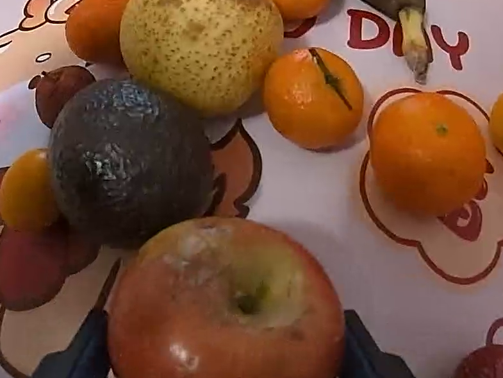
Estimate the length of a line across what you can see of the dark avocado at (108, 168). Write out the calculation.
True size: about 5.6 cm
Endpoints: (55, 195), (200, 123)
Size in the image = sqrt((200 - 55)^2 + (195 - 123)^2) = 162 px
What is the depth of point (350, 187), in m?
0.150
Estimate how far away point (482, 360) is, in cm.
10.2
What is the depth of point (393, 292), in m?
0.133
